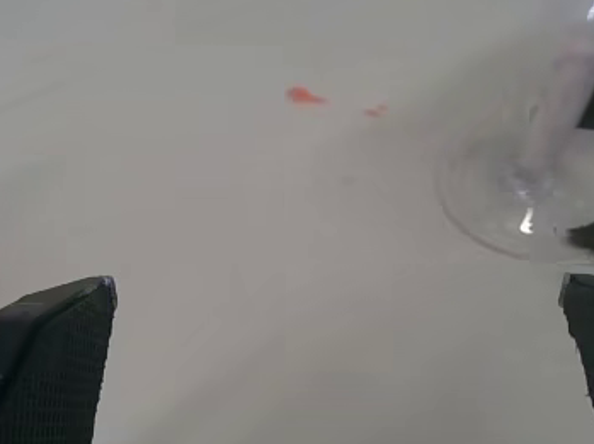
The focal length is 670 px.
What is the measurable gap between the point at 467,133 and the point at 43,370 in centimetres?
26.2

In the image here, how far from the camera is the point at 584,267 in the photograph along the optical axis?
0.258 metres

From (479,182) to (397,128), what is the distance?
0.151ft

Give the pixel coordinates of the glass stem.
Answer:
(559, 108)

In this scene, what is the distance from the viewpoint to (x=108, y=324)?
0.325 feet

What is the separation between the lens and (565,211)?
0.908 ft

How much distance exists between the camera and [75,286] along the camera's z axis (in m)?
0.095

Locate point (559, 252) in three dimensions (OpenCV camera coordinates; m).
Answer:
(0.103, 0.012, 0.262)

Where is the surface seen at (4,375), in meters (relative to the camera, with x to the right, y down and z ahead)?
(-0.029, 0.015, 0.066)

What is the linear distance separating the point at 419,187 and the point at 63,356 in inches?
8.70

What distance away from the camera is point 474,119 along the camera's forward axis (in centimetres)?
31.2

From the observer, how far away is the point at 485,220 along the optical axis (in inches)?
10.74

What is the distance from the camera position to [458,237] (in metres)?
0.266

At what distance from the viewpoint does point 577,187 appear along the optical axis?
286mm
